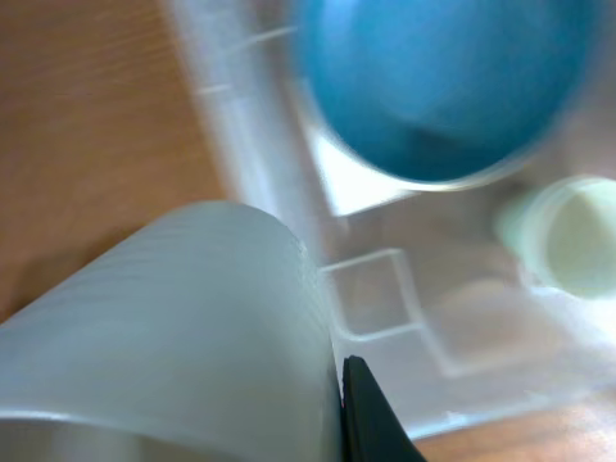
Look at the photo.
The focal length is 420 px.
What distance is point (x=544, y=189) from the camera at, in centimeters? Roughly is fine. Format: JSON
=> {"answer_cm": 35}
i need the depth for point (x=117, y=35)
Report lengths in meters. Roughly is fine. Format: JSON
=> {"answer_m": 0.38}
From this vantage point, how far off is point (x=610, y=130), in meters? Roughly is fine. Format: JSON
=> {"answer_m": 0.34}
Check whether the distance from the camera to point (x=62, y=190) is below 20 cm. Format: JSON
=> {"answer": false}
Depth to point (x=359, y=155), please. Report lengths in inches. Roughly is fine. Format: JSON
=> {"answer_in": 12}
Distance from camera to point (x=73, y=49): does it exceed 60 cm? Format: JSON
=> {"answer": false}
